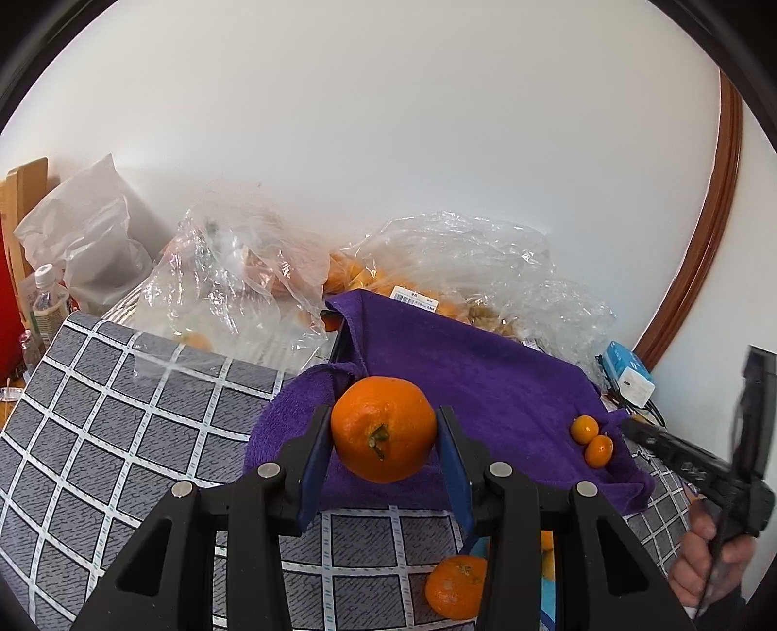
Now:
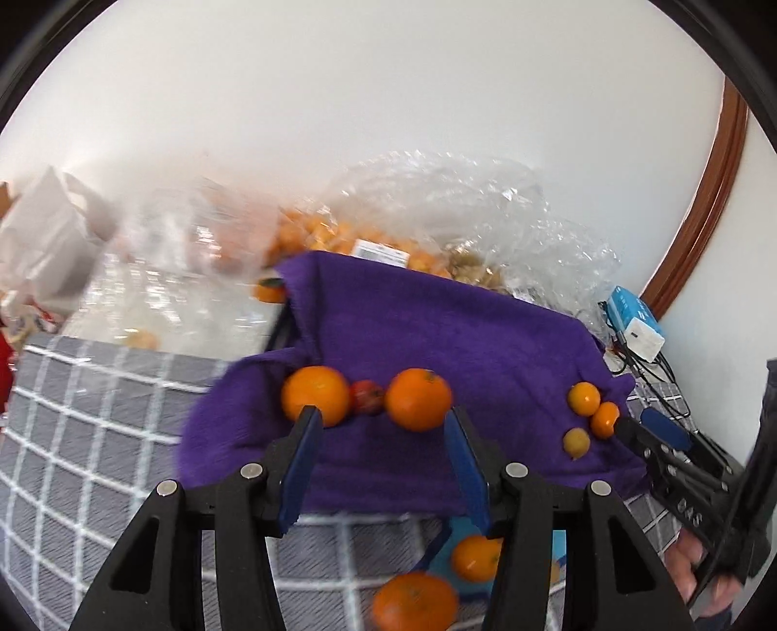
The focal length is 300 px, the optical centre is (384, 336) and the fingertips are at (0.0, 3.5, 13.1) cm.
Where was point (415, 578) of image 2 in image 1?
[463, 558]
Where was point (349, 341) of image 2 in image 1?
[390, 370]
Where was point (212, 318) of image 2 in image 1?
[269, 334]
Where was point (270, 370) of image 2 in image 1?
[337, 380]
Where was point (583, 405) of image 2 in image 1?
[584, 433]
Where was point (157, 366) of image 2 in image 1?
[215, 366]
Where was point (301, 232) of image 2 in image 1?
[344, 273]
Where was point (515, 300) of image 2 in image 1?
[524, 347]
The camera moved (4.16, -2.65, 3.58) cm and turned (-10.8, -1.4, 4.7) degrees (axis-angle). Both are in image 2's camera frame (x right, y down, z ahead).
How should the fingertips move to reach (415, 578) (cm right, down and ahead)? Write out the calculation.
Match in image 1: (463, 558)
Lens distortion: too large to triangulate
Depth ≈ 11.1 cm
Right of the camera ≈ 1.5 cm
Down from the camera ≈ 11.8 cm
From the fingertips = (right, down, depth) − fingertips = (1.5, 11.8, 11.1) − (0.0, 3.5, 13.1) = (1.5, 8.3, -2.0) cm
Between the fingers? no
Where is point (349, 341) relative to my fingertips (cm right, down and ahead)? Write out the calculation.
Match in image 1: (390, 370)
Lens distortion: small
With the camera's turn undone = (390, 370) rotated by (10.8, 1.4, -4.7) degrees = (398, 312)
Disparity in x = 398 − 349 = 49 px
Pixels from centre = 398 − 384 = 14 px
Depth = (focal length × move right − pixels from centre × move ahead) ÷ disparity = (300 × 4.16 − 14 × 3.58) ÷ 49 = (1248 − 50.12) ÷ 49 = 1197.88 ÷ 49 = 24.4 cm
Right of the camera = (x − centre x) × depth ÷ focal length = (349 − 384) × 24.4 ÷ 300 = -2.8 cm
Down from the camera = (y − centre y) × depth ÷ focal length = (341 − 336) × 24.4 ÷ 300 = 0.4 cm
From the fingertips = (right, down, depth) − fingertips = (-2.8, 0.4, 24.4) − (0.0, 3.5, 13.1) = (-2.8, -3.1, 11.3) cm
Between the fingers? no
